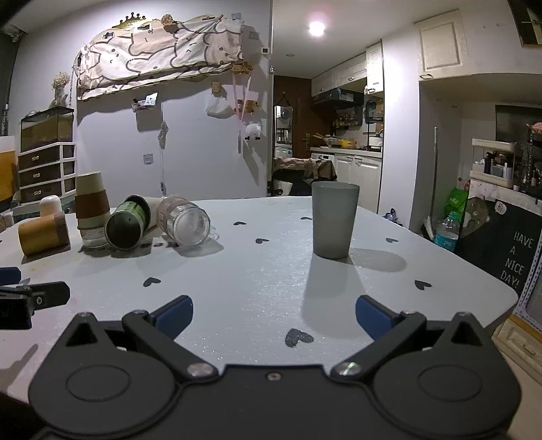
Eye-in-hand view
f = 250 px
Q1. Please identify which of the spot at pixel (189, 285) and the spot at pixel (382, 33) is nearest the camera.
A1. The spot at pixel (189, 285).

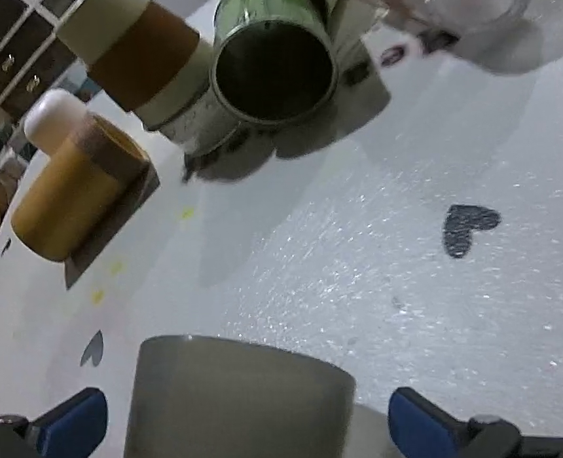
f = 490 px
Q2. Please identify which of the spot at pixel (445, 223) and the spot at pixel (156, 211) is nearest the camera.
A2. The spot at pixel (445, 223).

